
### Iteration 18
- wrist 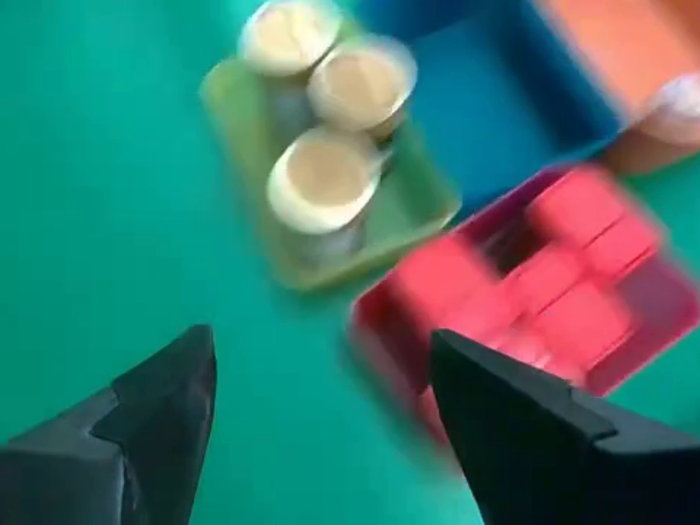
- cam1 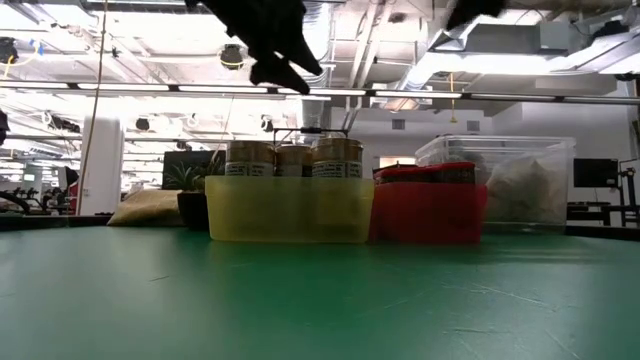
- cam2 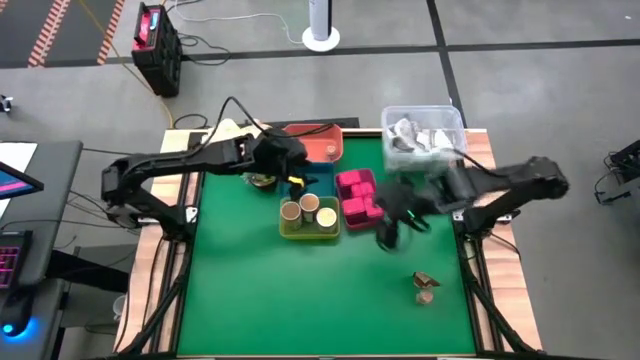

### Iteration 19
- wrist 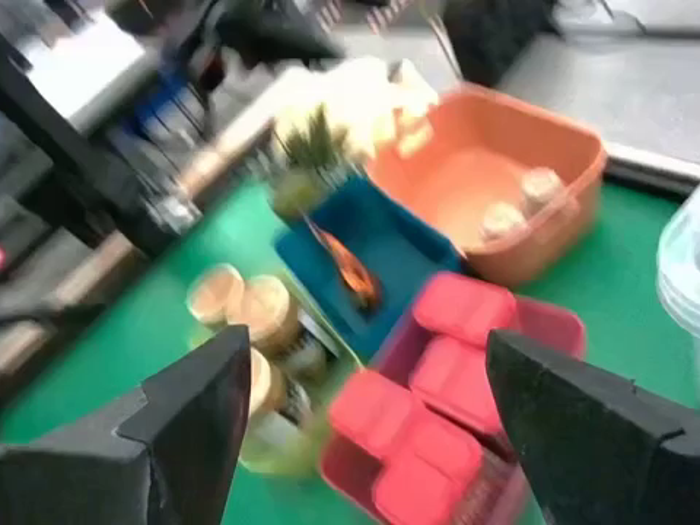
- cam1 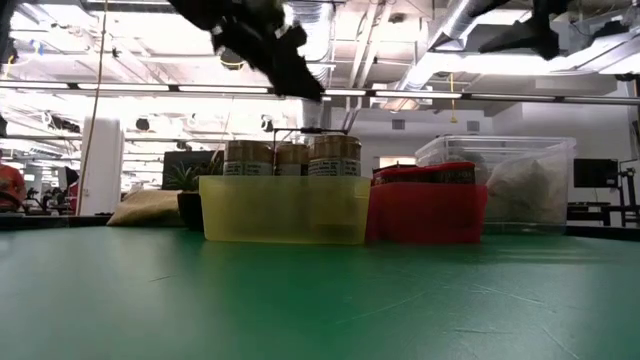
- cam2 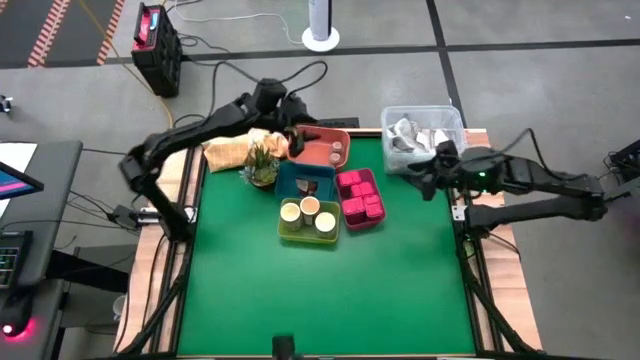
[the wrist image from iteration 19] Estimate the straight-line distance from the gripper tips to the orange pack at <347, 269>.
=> 34.8 cm
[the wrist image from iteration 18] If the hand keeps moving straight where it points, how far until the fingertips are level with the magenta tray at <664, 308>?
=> 15.5 cm
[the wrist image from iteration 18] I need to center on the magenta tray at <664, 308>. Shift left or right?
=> Right
